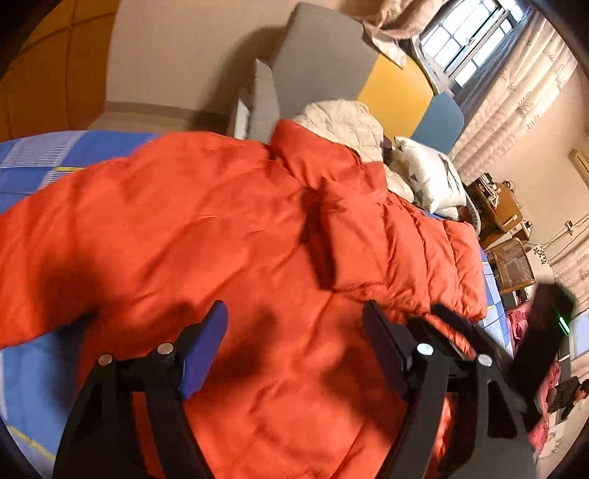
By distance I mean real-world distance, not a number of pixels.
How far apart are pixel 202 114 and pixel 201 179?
118.1 centimetres

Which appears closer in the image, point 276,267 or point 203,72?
point 276,267

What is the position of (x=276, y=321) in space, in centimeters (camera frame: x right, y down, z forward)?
(-1.3, 5.6, 16.5)

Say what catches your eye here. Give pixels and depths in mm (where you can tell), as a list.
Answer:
- curtained window [468, 47]
- blue checked bedspread [40, 166]
- white pillow [431, 176]: 725 mm

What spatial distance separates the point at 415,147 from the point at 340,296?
80.3 centimetres

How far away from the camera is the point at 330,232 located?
8.94 inches

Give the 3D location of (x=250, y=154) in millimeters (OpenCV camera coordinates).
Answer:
(-55, -114, 266)

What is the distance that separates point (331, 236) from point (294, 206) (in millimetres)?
55

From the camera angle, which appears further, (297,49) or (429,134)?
(429,134)

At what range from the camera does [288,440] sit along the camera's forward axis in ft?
0.389

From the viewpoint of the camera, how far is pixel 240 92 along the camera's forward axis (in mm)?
857

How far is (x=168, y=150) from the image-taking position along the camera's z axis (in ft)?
0.687

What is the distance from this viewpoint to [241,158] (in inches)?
10.07

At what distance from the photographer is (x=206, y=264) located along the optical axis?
17.0cm

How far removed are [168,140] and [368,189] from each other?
276 mm

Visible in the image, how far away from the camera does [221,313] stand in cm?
11.3

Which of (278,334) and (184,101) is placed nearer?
(278,334)

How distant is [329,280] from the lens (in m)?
0.213
